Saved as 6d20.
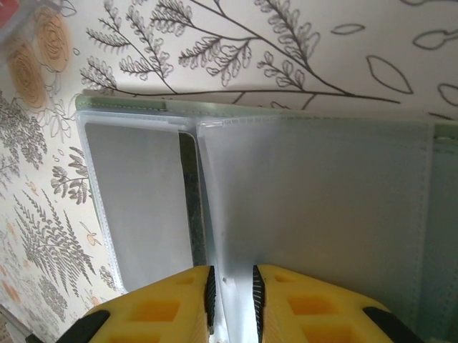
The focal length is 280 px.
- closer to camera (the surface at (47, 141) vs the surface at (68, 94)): the surface at (68, 94)
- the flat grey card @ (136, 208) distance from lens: 11 centimeters
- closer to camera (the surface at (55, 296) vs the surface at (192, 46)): the surface at (192, 46)
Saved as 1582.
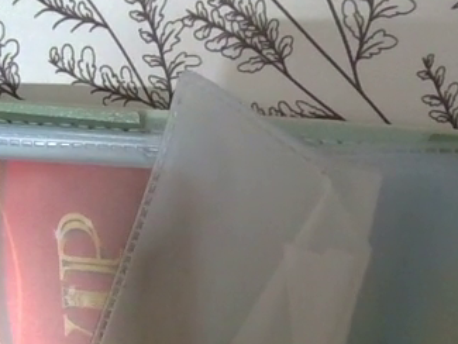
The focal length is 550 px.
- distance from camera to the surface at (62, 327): 10 centimeters
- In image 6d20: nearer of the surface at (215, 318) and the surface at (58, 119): the surface at (215, 318)
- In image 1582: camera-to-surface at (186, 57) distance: 9 centimeters
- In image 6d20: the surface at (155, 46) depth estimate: 9 centimeters
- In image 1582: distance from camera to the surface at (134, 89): 9 centimeters
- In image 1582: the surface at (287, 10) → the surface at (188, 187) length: 3 centimeters
